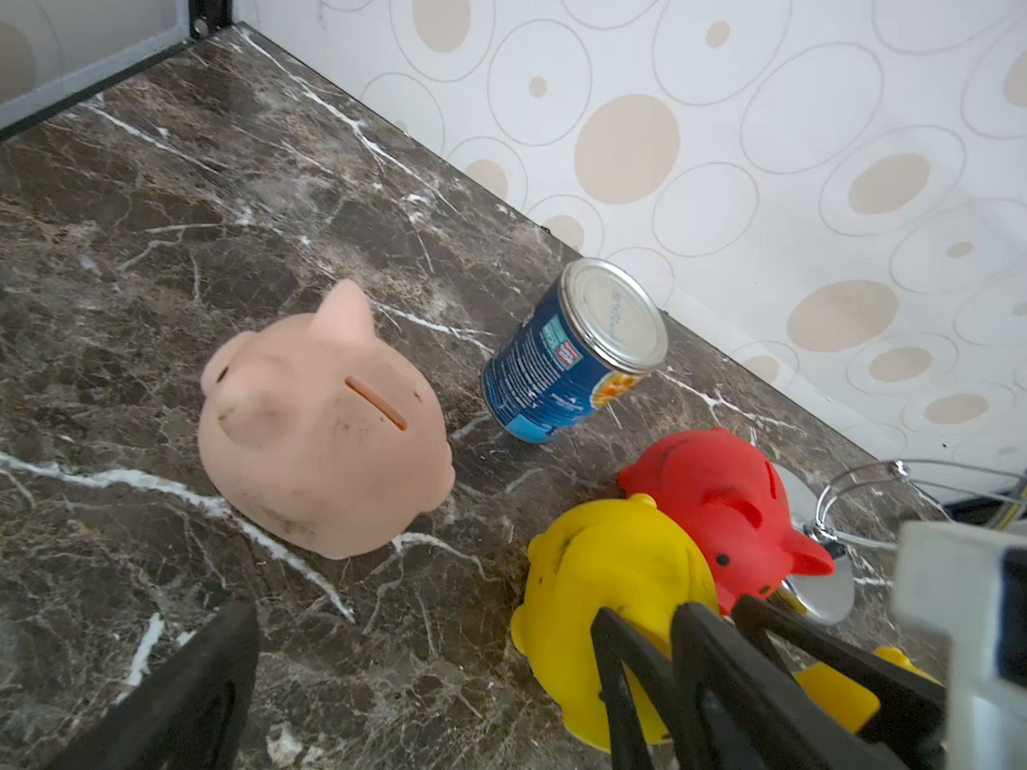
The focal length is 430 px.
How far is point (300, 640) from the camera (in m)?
0.218
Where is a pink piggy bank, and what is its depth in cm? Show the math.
Pixel: (317, 428)
Opposite edges: (227, 500), (413, 366)
Size in the image = √((413 − 227)² + (500 − 366)²) = 229 px
Actual size ≈ 9.7 cm
Distance = focal length × actual size ÷ size in the image = 430 × 9.7 ÷ 229 = 18.2 cm
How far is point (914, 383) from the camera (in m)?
0.566
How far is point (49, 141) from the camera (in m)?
0.280
